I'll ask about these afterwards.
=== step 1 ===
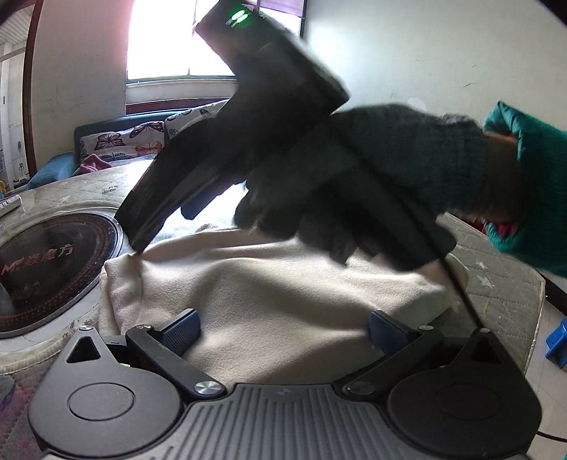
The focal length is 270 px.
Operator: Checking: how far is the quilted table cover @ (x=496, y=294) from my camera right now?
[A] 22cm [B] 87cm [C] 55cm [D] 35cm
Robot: A
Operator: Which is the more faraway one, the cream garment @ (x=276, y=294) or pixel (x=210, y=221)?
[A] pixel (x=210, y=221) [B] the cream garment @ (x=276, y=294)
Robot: A
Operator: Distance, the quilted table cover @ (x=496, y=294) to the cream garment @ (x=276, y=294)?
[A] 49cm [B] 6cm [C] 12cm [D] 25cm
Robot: D
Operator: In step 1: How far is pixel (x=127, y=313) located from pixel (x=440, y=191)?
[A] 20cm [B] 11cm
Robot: A
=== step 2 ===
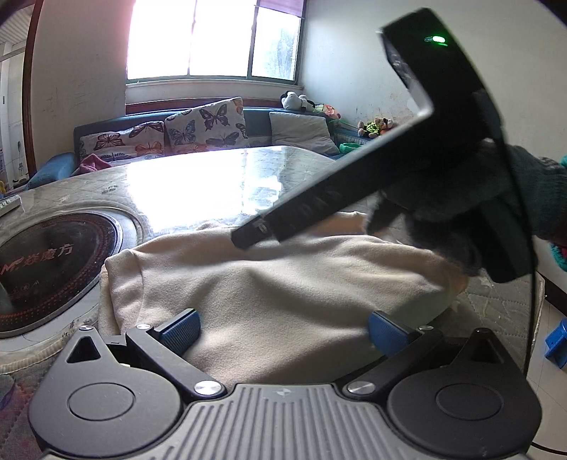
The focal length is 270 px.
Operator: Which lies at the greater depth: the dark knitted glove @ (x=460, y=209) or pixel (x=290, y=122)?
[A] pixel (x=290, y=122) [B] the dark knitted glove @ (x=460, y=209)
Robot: A
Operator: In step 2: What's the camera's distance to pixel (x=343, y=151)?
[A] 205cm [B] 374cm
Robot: A
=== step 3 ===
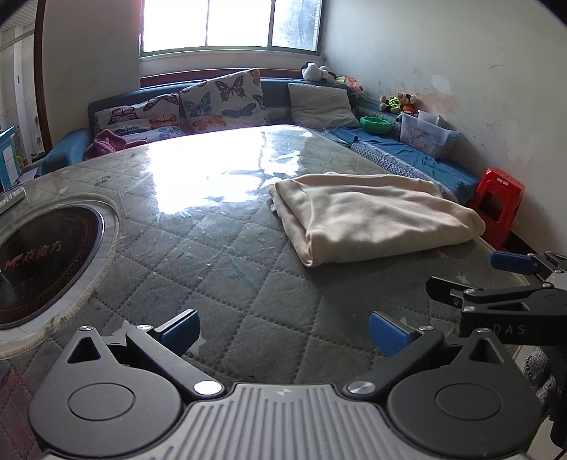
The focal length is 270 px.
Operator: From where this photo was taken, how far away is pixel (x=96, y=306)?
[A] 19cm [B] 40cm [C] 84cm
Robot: A
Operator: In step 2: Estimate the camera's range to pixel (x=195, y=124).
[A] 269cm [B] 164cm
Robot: B
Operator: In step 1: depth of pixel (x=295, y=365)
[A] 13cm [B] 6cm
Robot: A
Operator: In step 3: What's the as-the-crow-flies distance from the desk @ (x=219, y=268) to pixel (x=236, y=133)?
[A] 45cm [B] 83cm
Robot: A
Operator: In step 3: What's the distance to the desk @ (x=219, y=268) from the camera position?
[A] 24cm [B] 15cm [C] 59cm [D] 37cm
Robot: A
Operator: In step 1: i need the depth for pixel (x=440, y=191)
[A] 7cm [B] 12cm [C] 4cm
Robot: B
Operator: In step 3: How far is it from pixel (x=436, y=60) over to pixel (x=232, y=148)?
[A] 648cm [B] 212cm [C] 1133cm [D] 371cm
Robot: B
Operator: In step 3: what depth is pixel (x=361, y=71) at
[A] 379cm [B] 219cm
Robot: B
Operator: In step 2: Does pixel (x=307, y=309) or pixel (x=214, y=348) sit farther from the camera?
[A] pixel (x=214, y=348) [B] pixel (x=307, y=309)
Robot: B
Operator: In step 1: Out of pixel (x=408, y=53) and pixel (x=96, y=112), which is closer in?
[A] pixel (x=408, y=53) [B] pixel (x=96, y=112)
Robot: B
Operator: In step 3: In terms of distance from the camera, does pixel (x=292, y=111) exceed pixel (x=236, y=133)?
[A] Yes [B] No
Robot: A
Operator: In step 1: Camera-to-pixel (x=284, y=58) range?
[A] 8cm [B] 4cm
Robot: A
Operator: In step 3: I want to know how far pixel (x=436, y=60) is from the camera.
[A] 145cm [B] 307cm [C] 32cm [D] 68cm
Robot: A
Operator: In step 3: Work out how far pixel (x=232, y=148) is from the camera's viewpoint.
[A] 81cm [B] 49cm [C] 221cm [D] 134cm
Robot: B
